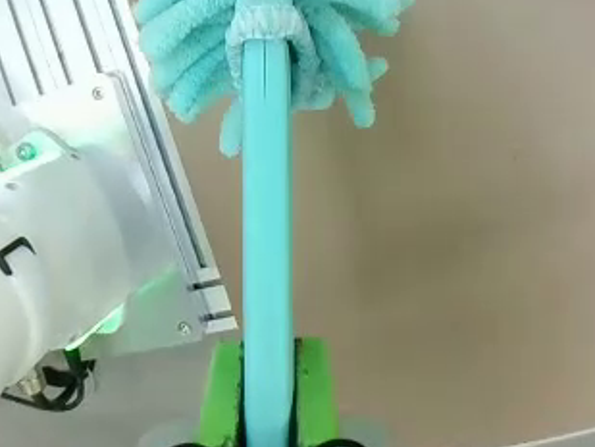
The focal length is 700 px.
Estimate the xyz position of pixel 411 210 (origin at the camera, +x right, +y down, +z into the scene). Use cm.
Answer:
(6.3, -0.6, 38.0)

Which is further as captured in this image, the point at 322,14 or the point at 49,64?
the point at 49,64

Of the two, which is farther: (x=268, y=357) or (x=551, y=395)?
(x=551, y=395)

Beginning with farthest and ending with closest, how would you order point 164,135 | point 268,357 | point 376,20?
point 164,135
point 376,20
point 268,357

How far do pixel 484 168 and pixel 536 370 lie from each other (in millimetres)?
130

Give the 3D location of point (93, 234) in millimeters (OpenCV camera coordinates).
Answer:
(-151, 9, 501)

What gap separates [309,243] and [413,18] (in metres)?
0.14

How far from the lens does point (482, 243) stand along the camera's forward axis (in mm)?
378

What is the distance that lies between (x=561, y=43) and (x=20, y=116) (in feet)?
1.41

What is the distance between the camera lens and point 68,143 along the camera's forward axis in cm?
55.0

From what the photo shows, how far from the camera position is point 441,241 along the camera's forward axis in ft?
1.25

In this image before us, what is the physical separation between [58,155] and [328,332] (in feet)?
0.89

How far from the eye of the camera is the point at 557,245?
0.37 meters

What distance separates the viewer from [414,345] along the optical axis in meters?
0.41

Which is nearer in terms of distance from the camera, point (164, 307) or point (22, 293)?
point (22, 293)

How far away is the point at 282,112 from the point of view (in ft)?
0.44

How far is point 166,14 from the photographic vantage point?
14.0cm

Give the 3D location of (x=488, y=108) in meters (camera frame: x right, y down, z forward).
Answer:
(0.101, -0.059, 0.354)

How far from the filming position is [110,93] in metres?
0.53

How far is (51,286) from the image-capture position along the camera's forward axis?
43.9 centimetres

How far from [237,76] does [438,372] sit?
0.31 metres

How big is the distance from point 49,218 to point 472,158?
287 millimetres

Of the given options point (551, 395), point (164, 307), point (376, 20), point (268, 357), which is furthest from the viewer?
point (164, 307)
